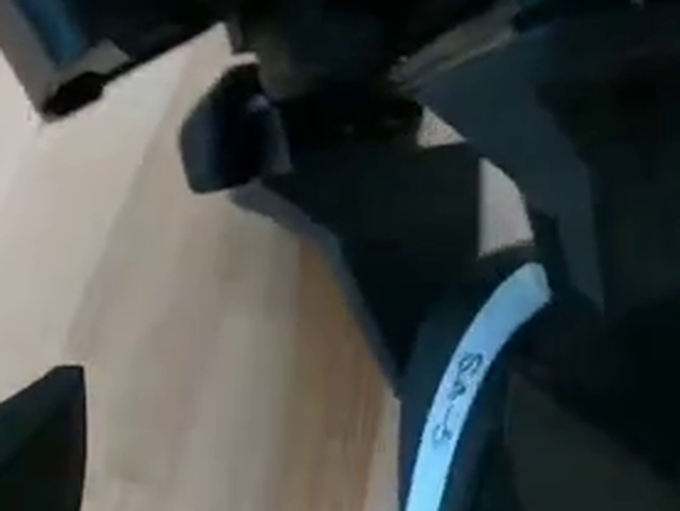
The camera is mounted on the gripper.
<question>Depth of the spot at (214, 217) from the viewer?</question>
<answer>Close to 24.3 centimetres.</answer>
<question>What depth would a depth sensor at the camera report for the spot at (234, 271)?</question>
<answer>I'd say 23.0 centimetres.</answer>
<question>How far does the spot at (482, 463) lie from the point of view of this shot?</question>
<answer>12.4 centimetres.</answer>
